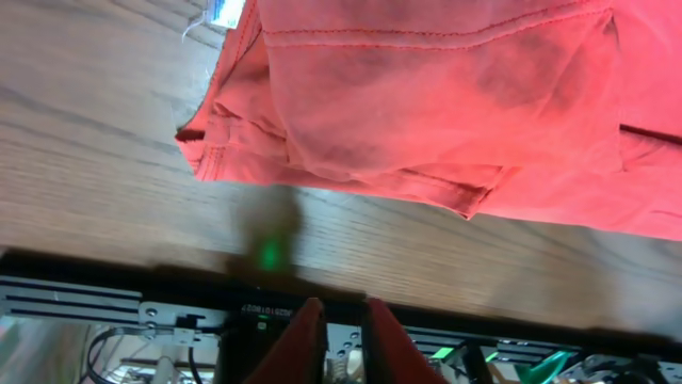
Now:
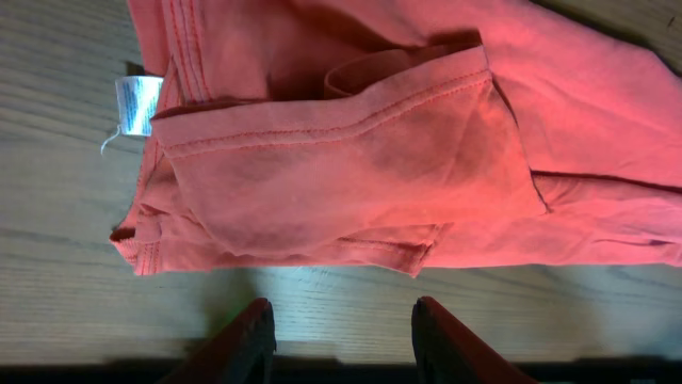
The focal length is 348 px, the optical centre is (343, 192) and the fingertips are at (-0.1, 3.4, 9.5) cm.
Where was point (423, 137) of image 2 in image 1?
[527, 63]
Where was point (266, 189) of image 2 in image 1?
[359, 96]
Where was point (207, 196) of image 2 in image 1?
[297, 96]
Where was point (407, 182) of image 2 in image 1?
[502, 111]
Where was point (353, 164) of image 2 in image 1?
[454, 82]
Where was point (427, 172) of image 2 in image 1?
[523, 103]
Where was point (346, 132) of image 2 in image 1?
[462, 41]
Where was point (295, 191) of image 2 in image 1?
[386, 104]
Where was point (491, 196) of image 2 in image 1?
[574, 143]
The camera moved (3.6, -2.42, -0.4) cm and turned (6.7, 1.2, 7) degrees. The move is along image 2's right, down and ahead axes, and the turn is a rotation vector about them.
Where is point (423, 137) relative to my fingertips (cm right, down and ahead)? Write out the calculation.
Match in image 1: (527, 63)
Lens distortion: small
Corrected for the turn = (527, 63) rotated by (-6.7, -1.2, -7) degrees = (497, 89)
Disparity in x = 497 - 423 = 74 px
Pixels from centre = 497 - 343 = 154 px
Depth = (focal length · move right - pixels from centre · move ahead) / disparity = (348 · 3.6 - 154 · (-0.4)) / 74 = (1252.8 - (-61.6)) / 74 = 1314.4 / 74 = 17.8 cm
Right of the camera = (x - centre x) · depth / focal length = (423 - 343) · 17.8 / 348 = 4.1 cm
Down from the camera = (y - centre y) · depth / focal length = (137 - 192) · 17.8 / 348 = -2.8 cm
From the fingertips = (right, down, depth) - fingertips = (4.1, -2.8, 17.8) - (-0.1, 3.4, 9.5) = (4.2, -6.2, 8.3) cm
Between the fingers? no
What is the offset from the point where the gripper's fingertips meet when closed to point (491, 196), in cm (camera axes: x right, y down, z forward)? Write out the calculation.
Match in image 1: (574, 143)
Lens distortion: small
Corrected for the turn = (574, 143) rotated by (-6.7, -1.2, -7) degrees = (556, 158)
Disparity in x = 556 - 491 = 65 px
Pixels from centre = 556 - 343 = 213 px
Depth = (focal length · move right - pixels from centre · move ahead) / disparity = (348 · 3.6 - 213 · (-0.4)) / 65 = (1252.8 - (-85.2)) / 65 = 1338 / 65 = 20.6 cm
Right of the camera = (x - centre x) · depth / focal length = (491 - 343) · 20.6 / 348 = 8.8 cm
Down from the camera = (y - centre y) · depth / focal length = (196 - 192) · 20.6 / 348 = 0.2 cm
From the fingertips = (right, down, depth) - fingertips = (8.8, 0.2, 20.6) - (-0.1, 3.4, 9.5) = (8.9, -3.2, 11.1) cm
Between the fingers? no
